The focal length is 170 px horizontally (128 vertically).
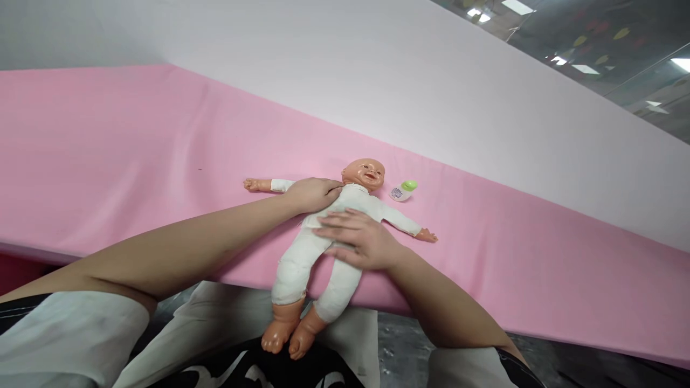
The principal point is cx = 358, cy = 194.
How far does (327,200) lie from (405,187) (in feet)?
0.777

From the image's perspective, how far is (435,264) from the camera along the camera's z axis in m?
0.421

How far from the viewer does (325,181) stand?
363 millimetres

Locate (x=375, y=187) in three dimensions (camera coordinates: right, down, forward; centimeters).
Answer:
(4.4, -2.5, 42.2)

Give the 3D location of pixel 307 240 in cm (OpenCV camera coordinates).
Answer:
(-8.9, 10.5, 29.2)

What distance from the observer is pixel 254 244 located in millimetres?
312

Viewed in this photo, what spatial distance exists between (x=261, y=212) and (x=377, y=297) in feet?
0.958

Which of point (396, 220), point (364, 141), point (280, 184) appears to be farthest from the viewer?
point (364, 141)

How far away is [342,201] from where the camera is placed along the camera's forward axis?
0.377 m

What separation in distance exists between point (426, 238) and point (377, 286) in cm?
20.1

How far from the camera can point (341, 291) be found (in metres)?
0.259

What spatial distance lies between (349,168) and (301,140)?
26.9 cm

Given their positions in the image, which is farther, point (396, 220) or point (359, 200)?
point (396, 220)

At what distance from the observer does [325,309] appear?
0.249m

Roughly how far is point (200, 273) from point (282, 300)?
0.396 ft

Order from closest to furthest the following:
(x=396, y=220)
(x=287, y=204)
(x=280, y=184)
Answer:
(x=287, y=204)
(x=280, y=184)
(x=396, y=220)

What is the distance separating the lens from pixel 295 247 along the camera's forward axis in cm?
28.1

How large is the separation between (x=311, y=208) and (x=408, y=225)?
0.251 metres

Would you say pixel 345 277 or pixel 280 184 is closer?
pixel 345 277

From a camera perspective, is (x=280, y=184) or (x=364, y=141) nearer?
(x=280, y=184)

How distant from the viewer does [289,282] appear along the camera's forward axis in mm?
241

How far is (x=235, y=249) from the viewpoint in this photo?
0.254 metres

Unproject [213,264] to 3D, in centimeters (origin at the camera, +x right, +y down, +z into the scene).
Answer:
(-20.2, 12.8, 23.5)
